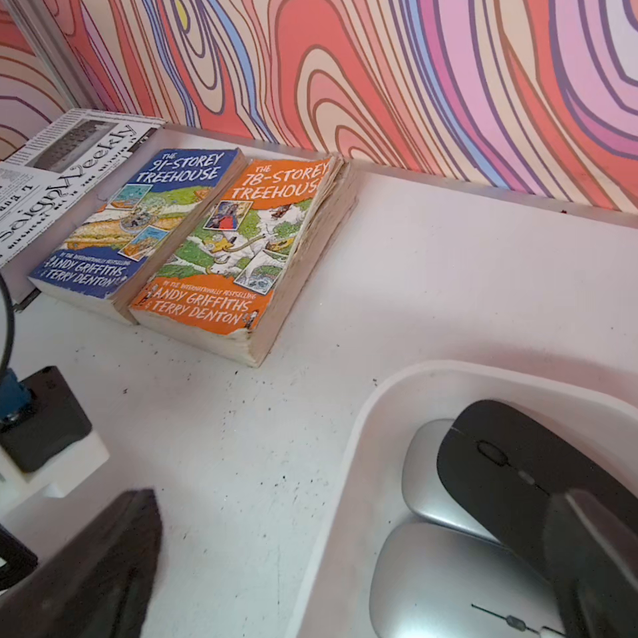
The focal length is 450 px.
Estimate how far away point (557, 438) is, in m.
0.23
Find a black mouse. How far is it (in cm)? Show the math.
Pixel: (505, 462)
Opposite edges: (512, 551), (588, 458)
Size in pixels = sqrt((588 - 512)^2 + (551 - 458)^2) = 120 px
Real size ≈ 5.7 cm
Depth = focal length * real size / size in pixels = 450 * 5.7 / 120 = 21.4 cm
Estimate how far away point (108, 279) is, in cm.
39.2
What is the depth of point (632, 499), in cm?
21.6
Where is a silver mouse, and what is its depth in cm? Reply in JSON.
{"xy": [460, 603], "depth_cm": 21.5}
